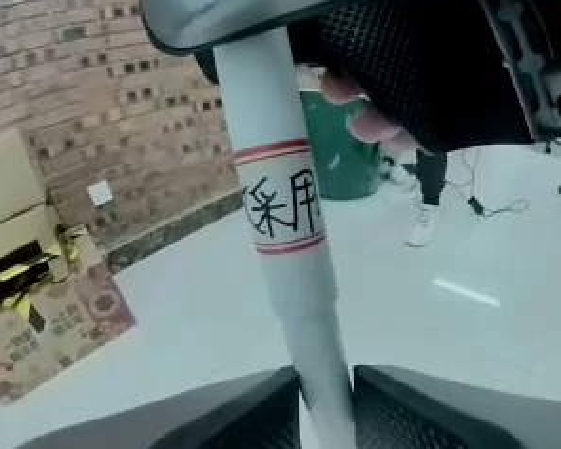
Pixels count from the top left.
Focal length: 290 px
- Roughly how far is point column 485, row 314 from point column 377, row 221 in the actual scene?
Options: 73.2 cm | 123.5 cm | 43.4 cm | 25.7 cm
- 73.2 cm
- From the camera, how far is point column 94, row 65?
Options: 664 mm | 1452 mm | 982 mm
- 982 mm
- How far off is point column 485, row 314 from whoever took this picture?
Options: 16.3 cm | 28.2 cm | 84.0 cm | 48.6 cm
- 84.0 cm
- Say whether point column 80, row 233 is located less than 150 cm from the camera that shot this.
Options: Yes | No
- Yes
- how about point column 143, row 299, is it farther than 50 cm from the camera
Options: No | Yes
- Yes
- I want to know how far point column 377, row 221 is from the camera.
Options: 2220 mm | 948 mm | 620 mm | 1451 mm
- 1451 mm
